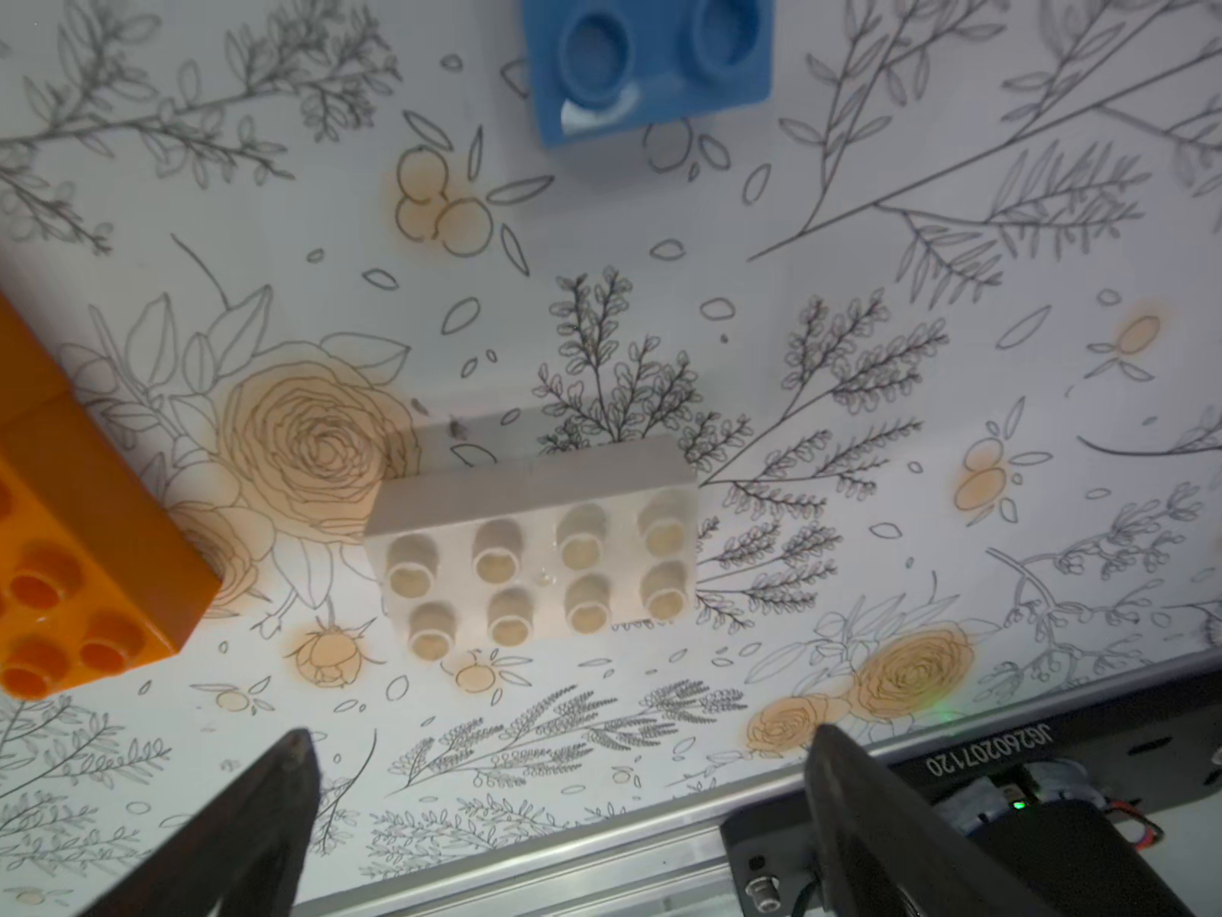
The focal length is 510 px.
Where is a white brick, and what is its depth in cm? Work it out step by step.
Position in the image: (535, 556)
Edge pixels: (378, 584), (696, 520)
Size in pixels = √((696 - 378)² + (584 - 520)²) = 324 px
True size ≈ 6.1 cm
Depth = focal length × true size / size in pixels = 510 × 6.1 / 324 = 9.6 cm
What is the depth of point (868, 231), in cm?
9.6
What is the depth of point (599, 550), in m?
0.098
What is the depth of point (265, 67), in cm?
7.6
